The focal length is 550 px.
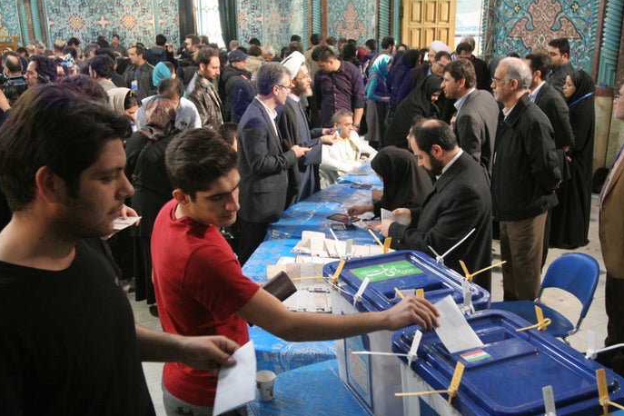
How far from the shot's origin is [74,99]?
1.12 meters

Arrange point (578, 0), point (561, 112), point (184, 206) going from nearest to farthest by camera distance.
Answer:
point (184, 206) < point (561, 112) < point (578, 0)

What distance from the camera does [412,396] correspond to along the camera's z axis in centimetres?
153

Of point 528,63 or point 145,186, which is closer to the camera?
point 145,186

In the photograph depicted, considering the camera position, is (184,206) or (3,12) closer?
(184,206)

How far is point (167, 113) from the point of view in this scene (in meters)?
3.90

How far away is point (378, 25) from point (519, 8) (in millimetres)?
3883

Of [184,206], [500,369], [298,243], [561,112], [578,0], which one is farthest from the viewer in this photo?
[578,0]

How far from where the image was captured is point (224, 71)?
7.86 meters

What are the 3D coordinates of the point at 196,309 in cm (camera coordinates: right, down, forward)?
(-35, 31, 166)

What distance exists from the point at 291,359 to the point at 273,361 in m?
0.08

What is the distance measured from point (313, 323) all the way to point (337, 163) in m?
4.26

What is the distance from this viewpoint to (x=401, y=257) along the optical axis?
2.16 m

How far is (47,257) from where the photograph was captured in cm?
110

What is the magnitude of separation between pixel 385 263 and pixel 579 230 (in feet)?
13.6

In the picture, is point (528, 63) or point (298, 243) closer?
point (298, 243)

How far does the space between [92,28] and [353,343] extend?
15.8 metres

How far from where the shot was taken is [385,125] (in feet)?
28.6

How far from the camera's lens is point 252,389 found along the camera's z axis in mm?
1354

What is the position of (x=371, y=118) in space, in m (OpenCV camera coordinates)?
(0.95, -1.43, 8.85)

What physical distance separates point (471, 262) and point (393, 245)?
0.51m

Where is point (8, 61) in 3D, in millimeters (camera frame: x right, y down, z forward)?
(-3255, -1574, 5899)

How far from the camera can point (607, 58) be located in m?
6.80
